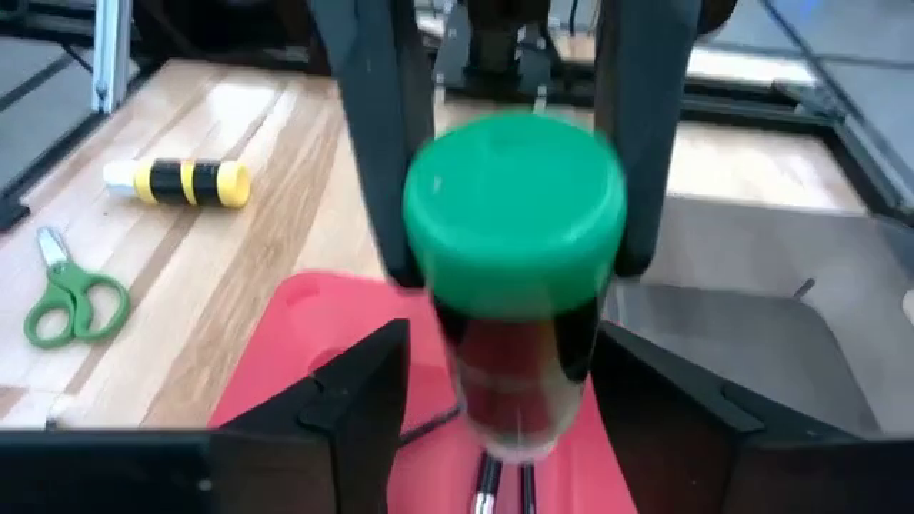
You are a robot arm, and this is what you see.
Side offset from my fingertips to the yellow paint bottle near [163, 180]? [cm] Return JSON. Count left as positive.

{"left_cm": 23.4}

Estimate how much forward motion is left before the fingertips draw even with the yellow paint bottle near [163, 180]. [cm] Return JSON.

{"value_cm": 25.3}

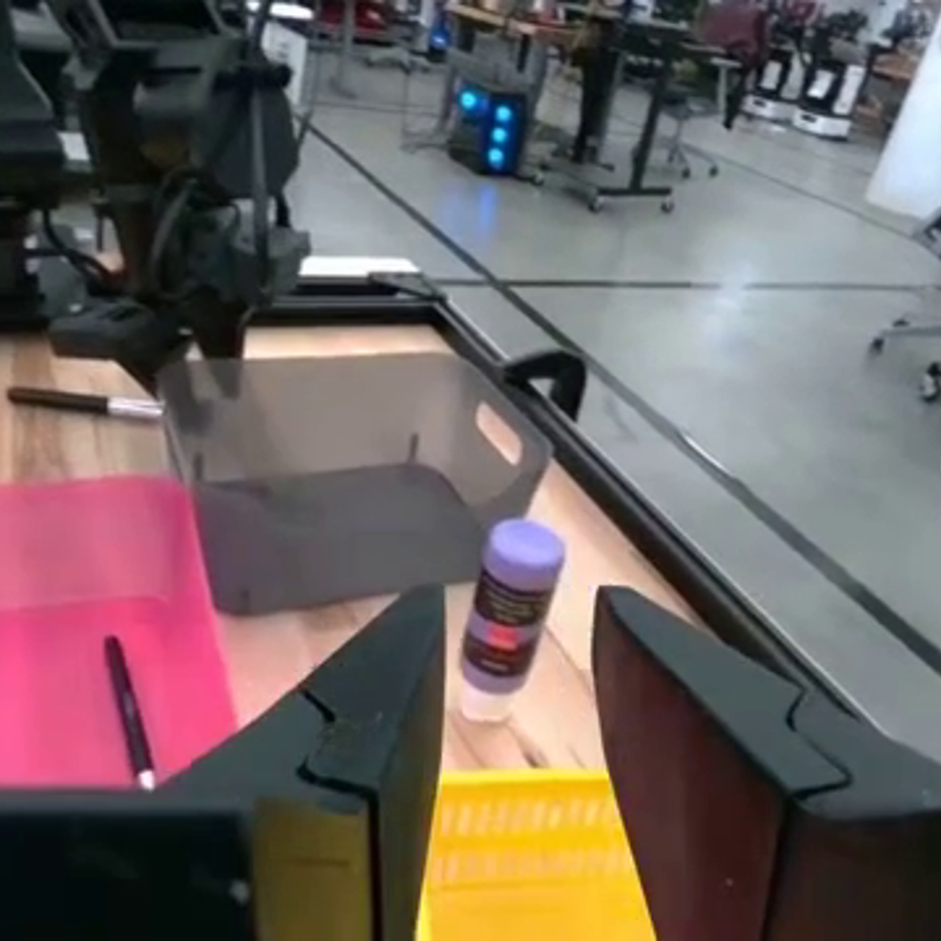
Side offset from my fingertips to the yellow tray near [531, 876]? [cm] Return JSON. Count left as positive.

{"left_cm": -2.4}

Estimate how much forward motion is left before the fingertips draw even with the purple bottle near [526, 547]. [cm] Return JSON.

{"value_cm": 22.6}

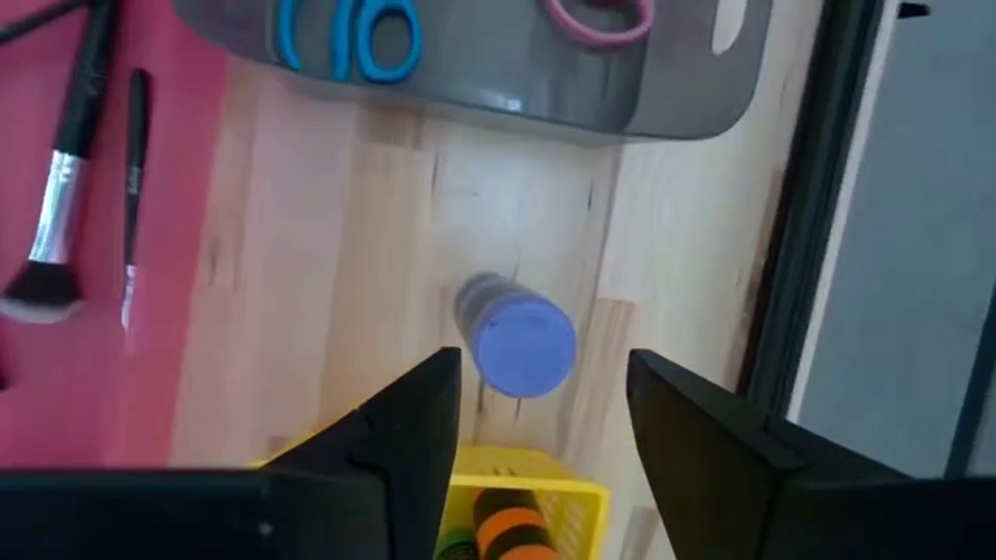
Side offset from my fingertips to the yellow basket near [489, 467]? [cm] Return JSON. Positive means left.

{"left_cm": 1.5}

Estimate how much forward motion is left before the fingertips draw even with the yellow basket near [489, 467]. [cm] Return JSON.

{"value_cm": 9.1}

